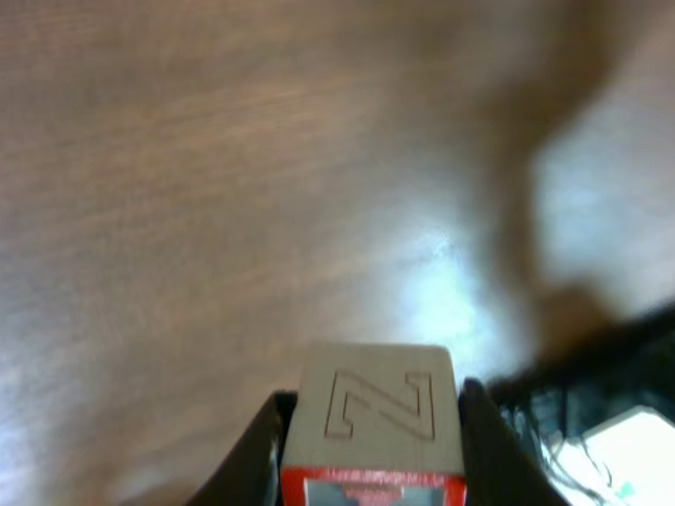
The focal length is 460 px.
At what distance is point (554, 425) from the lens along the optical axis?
0.36 meters

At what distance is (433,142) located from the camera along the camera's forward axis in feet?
0.88

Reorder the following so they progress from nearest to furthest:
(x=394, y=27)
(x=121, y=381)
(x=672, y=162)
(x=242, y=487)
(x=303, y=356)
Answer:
(x=242, y=487) < (x=394, y=27) < (x=121, y=381) < (x=303, y=356) < (x=672, y=162)

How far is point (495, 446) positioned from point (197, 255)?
21.2 cm

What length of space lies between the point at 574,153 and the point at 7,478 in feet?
1.32

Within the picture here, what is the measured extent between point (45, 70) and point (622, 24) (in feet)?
1.05

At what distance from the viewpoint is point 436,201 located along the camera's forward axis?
11.19 inches

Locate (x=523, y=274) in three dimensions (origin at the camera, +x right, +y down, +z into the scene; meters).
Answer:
(0.137, 0.016, 0.327)

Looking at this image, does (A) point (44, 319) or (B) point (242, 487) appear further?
(A) point (44, 319)

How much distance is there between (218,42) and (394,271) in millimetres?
164

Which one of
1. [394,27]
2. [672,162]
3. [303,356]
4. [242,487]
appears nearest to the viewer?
[242,487]

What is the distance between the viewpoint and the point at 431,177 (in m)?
0.28

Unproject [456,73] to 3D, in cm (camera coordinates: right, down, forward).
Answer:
(6.8, -10.3, 25.7)

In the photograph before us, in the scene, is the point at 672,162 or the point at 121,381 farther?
the point at 672,162

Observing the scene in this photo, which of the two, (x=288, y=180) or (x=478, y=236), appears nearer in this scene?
(x=288, y=180)

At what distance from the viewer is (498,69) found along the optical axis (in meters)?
0.26

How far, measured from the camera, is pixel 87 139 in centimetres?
22.0

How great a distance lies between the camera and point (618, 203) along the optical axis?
0.33m

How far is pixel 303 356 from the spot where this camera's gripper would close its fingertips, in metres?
0.21

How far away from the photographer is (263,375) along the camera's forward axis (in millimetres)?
295

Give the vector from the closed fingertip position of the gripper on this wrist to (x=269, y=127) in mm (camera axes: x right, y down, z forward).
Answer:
(-40, -99, 145)

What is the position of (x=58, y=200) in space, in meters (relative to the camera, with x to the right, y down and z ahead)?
(-0.133, -0.025, 0.226)

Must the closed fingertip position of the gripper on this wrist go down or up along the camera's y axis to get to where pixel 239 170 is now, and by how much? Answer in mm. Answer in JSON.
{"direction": "up", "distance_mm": 77}

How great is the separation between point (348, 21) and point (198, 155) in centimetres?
10.2

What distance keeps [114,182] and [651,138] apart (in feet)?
1.15

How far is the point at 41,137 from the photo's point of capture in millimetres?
215

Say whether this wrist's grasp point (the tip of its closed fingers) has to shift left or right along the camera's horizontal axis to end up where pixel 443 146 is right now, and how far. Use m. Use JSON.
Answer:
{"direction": "right", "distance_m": 0.059}
